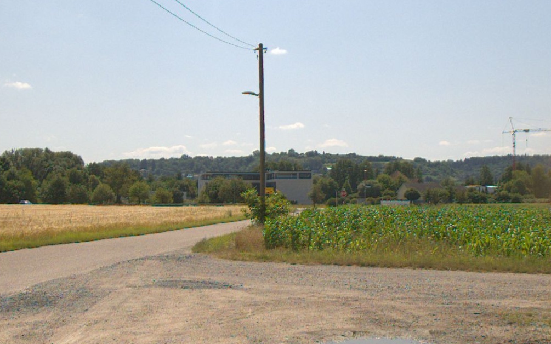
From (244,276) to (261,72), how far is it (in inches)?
956

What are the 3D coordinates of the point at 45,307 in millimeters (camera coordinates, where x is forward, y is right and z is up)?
(12365, -3243, -1819)

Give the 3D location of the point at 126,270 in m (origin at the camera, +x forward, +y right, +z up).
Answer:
(18.60, -3.14, -1.98)

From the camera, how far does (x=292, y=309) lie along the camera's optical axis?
41.2ft

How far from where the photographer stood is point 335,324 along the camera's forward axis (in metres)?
11.2

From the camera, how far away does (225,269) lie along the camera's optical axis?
1913 centimetres

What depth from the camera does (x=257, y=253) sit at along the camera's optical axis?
22.2 meters

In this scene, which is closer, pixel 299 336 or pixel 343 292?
pixel 299 336

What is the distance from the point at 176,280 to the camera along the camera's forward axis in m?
16.6

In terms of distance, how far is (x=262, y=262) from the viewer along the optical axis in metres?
21.1

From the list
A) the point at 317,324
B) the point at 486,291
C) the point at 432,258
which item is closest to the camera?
the point at 317,324

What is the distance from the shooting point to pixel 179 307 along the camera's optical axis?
12.7 meters

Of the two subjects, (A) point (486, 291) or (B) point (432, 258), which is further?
(B) point (432, 258)

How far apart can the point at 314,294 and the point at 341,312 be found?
2268mm

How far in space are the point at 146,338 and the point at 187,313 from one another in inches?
83.6

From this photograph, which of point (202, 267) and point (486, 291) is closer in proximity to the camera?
point (486, 291)

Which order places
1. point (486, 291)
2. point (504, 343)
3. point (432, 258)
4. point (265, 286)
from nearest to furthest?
point (504, 343)
point (486, 291)
point (265, 286)
point (432, 258)

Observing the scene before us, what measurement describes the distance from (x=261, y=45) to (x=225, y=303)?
29.0m

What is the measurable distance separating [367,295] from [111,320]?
477cm

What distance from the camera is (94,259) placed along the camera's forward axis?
71.3 feet

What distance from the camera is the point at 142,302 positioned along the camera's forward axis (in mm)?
13197

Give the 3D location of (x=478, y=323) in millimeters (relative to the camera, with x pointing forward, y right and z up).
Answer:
(11305, 2574, -1832)

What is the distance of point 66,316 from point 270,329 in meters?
2.75
